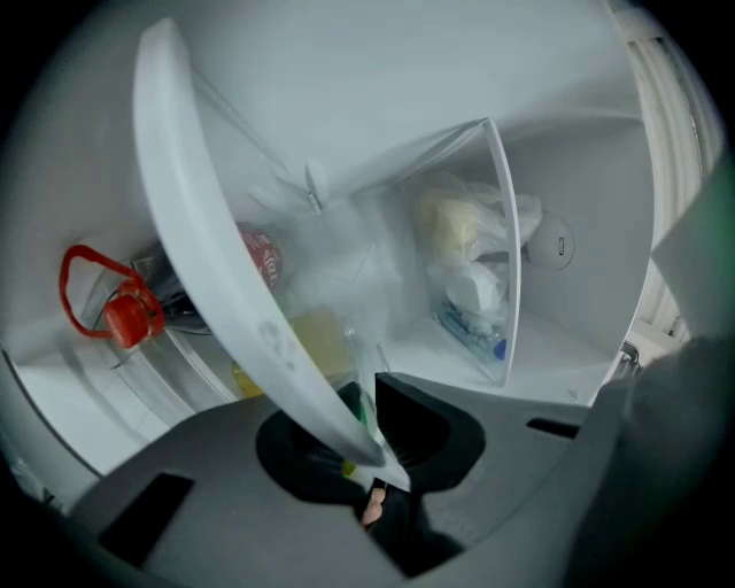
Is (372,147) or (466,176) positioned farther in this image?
(466,176)

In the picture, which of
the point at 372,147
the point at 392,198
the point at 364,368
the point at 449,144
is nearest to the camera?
the point at 372,147

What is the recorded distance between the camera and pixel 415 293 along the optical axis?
46.9 centimetres

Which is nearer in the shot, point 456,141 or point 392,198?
point 456,141

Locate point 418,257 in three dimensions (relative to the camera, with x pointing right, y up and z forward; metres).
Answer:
(0.134, 0.085, 0.438)

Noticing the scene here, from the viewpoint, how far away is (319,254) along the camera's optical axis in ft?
1.263

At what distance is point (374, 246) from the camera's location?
0.406 meters

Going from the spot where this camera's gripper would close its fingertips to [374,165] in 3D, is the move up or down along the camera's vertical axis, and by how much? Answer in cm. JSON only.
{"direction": "up", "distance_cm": 22.6}

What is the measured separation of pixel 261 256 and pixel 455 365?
15.97 inches

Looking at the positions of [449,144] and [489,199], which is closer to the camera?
[449,144]

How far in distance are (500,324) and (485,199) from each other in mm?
241

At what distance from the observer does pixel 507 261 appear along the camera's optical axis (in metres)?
0.282

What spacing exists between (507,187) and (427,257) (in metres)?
0.273

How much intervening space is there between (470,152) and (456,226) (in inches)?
5.62

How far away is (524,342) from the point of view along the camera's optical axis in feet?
0.987

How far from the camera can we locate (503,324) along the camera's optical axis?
28.9 centimetres

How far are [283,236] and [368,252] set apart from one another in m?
0.198

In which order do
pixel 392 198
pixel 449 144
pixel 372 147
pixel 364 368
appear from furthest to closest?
pixel 364 368
pixel 392 198
pixel 449 144
pixel 372 147

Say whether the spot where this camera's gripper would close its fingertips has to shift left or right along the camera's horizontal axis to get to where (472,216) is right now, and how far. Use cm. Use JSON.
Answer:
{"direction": "right", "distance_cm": 16.6}

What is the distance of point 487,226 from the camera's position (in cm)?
25.8

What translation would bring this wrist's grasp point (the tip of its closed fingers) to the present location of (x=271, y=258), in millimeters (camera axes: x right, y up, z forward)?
(-118, 90, 74)

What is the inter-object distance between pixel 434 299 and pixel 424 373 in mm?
210

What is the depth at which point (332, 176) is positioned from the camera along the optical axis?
19.3cm

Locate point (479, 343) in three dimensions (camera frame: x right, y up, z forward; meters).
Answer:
(0.239, -0.114, 0.324)

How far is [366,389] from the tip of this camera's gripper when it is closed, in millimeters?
306

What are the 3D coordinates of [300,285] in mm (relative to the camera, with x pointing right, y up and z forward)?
(-159, 12, 398)

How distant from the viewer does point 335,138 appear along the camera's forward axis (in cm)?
10.8
